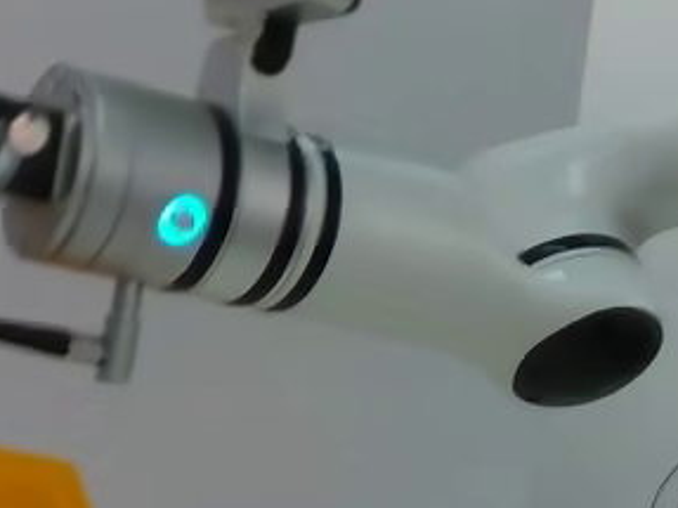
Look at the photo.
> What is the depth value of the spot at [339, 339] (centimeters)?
The range from the camera to the spot at [339, 339] is 84.3 cm.
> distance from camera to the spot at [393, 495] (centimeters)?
The distance from the camera to the spot at [393, 495] is 83.6 cm.
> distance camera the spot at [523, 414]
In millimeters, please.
The spot at [523, 414] appears at a camera distance of 828 mm.
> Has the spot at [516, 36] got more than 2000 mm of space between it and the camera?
no
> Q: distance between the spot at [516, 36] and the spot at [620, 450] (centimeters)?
Between the spot at [516, 36] and the spot at [620, 450], the distance is 195.7 cm.
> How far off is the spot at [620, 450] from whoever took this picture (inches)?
The camera is separated from the spot at [620, 450] by 105.8 in.
